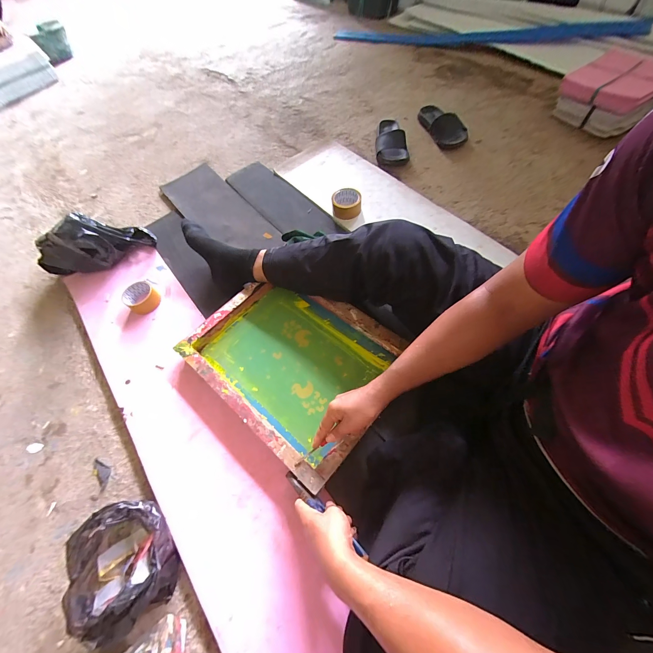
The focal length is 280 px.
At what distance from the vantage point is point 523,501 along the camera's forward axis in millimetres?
440

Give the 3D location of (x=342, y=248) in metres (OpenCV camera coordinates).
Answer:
(0.036, -0.169, 0.613)

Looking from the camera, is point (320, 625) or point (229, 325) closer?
point (320, 625)

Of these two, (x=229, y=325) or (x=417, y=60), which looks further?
(x=417, y=60)

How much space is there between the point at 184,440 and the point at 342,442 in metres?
0.334

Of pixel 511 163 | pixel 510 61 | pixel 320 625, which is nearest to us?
pixel 320 625

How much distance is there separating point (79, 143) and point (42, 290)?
0.784 meters

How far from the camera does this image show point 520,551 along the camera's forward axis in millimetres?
421

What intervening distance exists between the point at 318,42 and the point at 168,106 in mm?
905

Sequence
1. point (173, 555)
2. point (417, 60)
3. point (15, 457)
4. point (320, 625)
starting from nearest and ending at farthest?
point (320, 625)
point (173, 555)
point (15, 457)
point (417, 60)

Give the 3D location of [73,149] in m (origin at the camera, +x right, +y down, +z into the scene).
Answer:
(-1.059, -0.740, 1.182)

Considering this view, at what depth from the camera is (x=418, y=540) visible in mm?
401

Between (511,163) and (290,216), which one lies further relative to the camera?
(511,163)

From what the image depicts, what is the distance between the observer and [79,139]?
121.4cm

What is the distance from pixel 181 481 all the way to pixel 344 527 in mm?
347

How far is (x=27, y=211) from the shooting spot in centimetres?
102.9

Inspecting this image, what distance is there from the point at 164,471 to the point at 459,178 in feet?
3.883

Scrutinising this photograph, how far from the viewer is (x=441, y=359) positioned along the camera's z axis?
1.462 ft

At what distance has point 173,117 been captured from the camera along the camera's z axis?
3.948 ft

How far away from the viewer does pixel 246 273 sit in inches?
29.52

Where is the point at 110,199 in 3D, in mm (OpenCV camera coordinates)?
(-779, -460, 1022)

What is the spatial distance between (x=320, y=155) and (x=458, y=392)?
3.101 feet

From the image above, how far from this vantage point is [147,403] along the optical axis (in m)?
0.649
